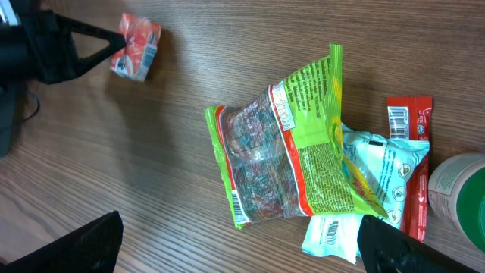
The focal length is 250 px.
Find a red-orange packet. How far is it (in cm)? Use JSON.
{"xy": [132, 60], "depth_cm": 30.3}
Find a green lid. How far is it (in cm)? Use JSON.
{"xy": [470, 204], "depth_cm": 14.9}
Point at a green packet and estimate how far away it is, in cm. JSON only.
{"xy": [290, 177], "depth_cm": 22.0}
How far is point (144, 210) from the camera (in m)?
0.328
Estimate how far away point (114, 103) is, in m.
0.348
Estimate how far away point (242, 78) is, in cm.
27.9
